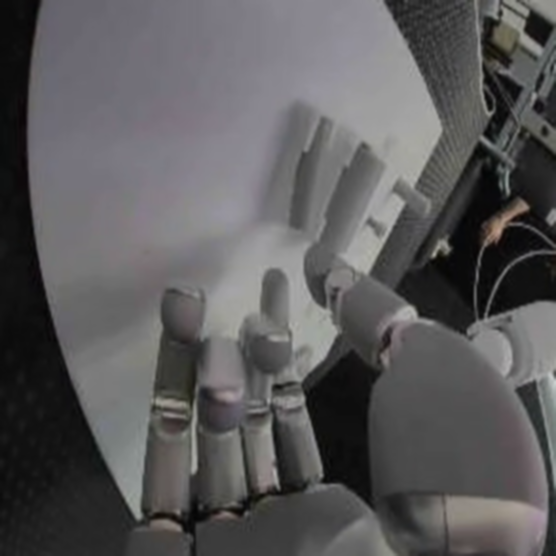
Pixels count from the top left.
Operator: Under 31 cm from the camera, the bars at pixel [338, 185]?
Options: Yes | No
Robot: Yes
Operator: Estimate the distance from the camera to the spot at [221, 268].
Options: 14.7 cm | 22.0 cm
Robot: 14.7 cm
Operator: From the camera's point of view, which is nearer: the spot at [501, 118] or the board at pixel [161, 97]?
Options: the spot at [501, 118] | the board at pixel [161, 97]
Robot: the board at pixel [161, 97]
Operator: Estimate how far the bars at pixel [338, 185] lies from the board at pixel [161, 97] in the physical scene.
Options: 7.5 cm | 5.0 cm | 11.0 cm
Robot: 11.0 cm
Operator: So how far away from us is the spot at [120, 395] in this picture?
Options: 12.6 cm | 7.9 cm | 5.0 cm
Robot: 12.6 cm
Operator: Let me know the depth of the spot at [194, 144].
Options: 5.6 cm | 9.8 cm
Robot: 9.8 cm
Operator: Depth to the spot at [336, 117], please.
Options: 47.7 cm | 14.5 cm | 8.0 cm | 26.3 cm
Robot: 14.5 cm
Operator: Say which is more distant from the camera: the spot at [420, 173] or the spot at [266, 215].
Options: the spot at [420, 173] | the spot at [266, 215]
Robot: the spot at [420, 173]
